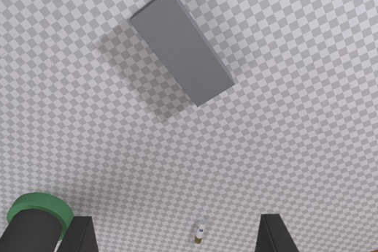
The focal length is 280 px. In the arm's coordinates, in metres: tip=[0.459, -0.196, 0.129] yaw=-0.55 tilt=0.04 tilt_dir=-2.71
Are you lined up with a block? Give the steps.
Block: pixel (182, 47)
Going straight down, the gripper lands at: (178, 46)
Offset right in the image: about 0.003 m
Offset up in the image: about -0.002 m
Image right, in the arm's axes = (cos(yaw), sin(yaw)) = (cos(-0.55), sin(-0.55)) = (0.853, -0.523)
Image up, in the arm's axes = (-sin(yaw), cos(yaw)) = (0.523, 0.853)
Move = offset right * image right + offset up * image up = 0.003 * (0.853, -0.523) + (-0.002) * (0.523, 0.853) = (0.002, -0.003) m
New position = tip + move = (0.459, -0.196) + (0.002, -0.003) = (0.461, -0.199) m
Distance to move = sqrt(0.002^2 + (-0.003)^2) = 0.004 m
Lined up (within 0.02 m)? 0.004 < 0.02, so yes
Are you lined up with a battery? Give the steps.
Battery: pixel (200, 231)
Going straight down, the gripper lands at: (178, 46)
Offset right in the image: about 0.030 m
Offset up in the image: about -0.291 m
Image right, in the arm's axes = (cos(yaw), sin(yaw)) = (cos(-0.55), sin(-0.55)) = (0.853, -0.523)
Image up, in the arm's axes = (-sin(yaw), cos(yaw)) = (0.523, 0.853)
Move = offset right * image right + offset up * image up = 0.030 * (0.853, -0.523) + (-0.291) * (0.523, 0.853) = (-0.127, -0.264) m
New position = tip + move = (0.459, -0.196) + (-0.127, -0.264) = (0.332, -0.460) m
Distance to move = sqrt((-0.127)^2 + (-0.264)^2) = 0.293 m
Lined up (within 0.02 m)? 0.293 >= 0.02, so no
